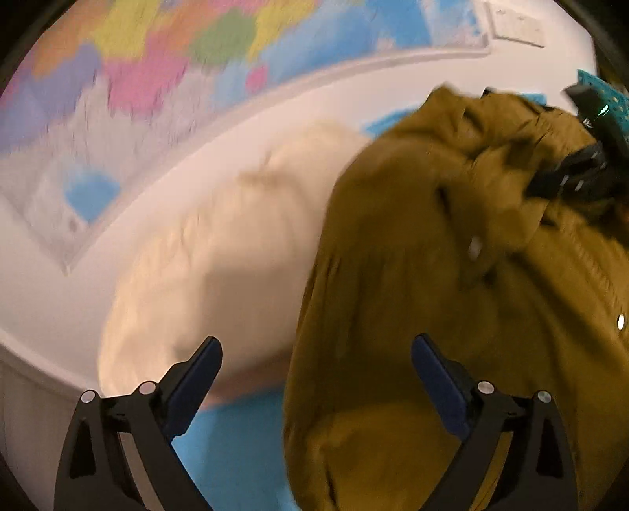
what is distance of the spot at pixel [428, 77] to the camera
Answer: The camera is 27.0 centimeters from the spot at pixel [428, 77].
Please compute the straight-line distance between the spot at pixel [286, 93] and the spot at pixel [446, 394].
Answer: Best guess: 36.3 centimeters.
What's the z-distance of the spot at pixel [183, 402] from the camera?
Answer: 6.6 centimeters, roughly.
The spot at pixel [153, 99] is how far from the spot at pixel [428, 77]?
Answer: Approximately 42.1 centimeters.
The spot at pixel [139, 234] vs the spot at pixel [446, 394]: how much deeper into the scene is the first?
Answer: Close to 30.1 centimeters.
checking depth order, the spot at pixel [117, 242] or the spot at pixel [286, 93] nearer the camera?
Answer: The spot at pixel [286, 93], it seems.
